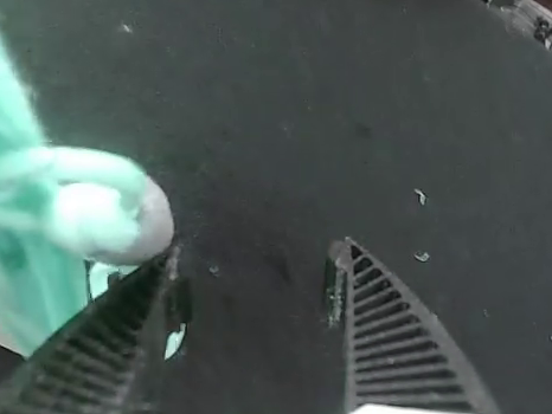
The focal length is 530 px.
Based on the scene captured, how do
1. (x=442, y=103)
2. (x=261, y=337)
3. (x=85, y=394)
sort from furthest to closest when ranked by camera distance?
(x=442, y=103), (x=261, y=337), (x=85, y=394)

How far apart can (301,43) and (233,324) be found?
17.0 centimetres

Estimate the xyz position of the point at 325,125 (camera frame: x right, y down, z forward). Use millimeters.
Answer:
(27, -45, 297)

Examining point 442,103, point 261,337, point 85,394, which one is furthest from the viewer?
point 442,103

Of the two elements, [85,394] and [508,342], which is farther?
[508,342]

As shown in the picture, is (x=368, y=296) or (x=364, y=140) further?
(x=364, y=140)

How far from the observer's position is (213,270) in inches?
9.71

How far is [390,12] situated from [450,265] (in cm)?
16.7

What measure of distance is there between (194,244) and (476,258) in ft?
0.51

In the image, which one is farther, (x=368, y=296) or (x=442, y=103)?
(x=442, y=103)

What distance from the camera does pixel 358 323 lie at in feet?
0.35

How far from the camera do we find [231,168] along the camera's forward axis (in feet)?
0.88

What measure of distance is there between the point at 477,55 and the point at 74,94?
255 millimetres

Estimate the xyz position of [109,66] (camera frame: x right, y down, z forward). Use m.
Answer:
(-0.084, -0.071, 0.267)

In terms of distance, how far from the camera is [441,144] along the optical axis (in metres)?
0.32

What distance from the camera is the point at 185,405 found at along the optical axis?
222mm

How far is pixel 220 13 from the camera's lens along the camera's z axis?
30.2cm

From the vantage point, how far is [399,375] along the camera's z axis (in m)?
0.10

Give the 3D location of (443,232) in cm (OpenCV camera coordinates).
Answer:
(9.1, 1.4, 29.6)

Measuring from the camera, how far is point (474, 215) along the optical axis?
0.31 m

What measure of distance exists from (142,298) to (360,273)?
50 millimetres

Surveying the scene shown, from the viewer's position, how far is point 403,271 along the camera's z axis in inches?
11.01

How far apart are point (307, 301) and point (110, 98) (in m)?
0.14
